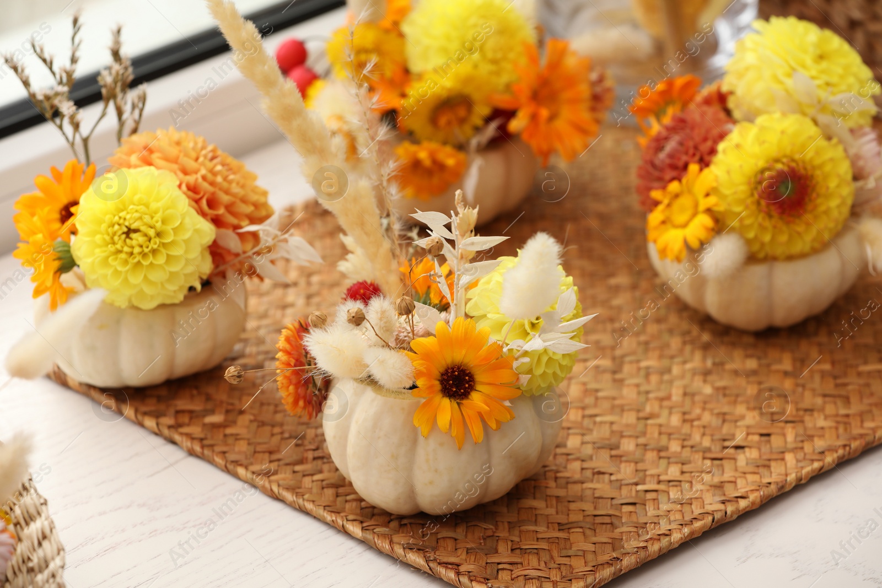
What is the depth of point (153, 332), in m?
0.895
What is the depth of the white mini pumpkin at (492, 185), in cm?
100.3
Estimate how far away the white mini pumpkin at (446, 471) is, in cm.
83.1
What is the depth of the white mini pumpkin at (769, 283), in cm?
92.8
